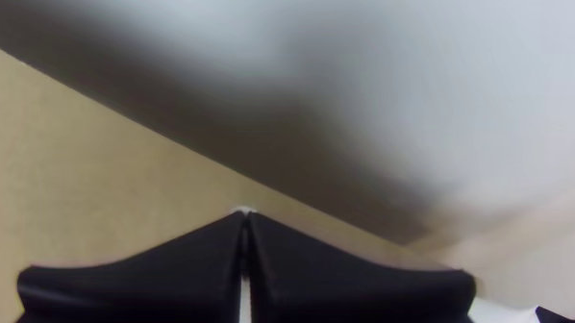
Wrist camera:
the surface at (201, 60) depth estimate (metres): 0.367
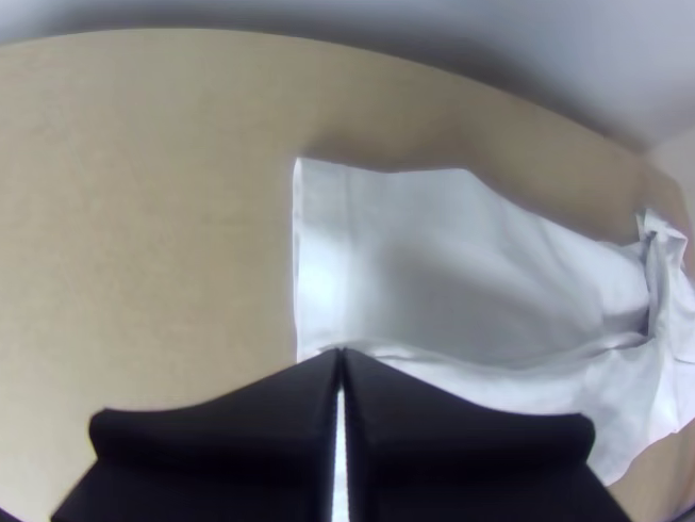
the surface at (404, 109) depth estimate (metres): 0.252
